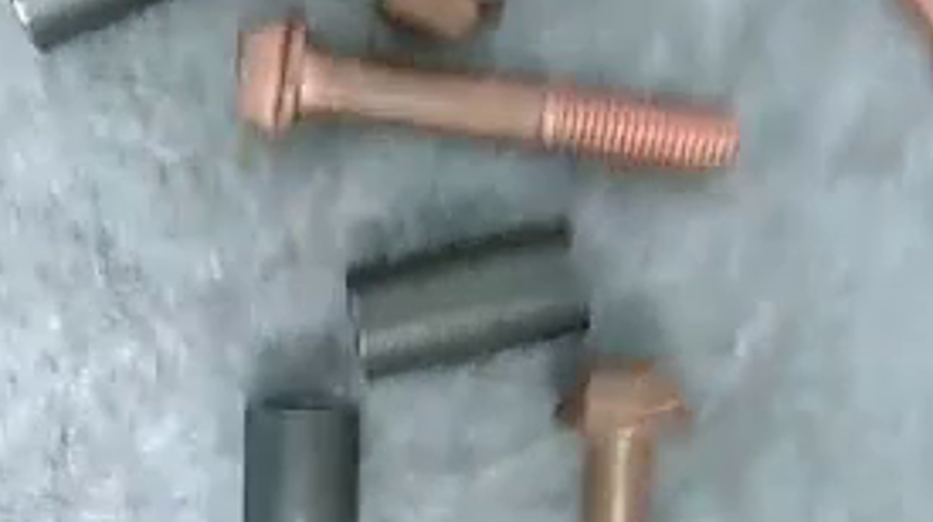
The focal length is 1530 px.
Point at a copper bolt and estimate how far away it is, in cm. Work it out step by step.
Position in the image: (286, 76)
Endpoints: (240, 70), (723, 114)
Span in the image = √((723 − 240)² + (114 − 70)²) = 485 px
Real span ≈ 7.1 cm
Depth = focal length × real span / span in the image = 1530 × 7.1 / 485 = 22.4 cm
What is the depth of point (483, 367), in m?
0.24
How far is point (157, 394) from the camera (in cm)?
24.6
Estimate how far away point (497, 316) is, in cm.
22.4
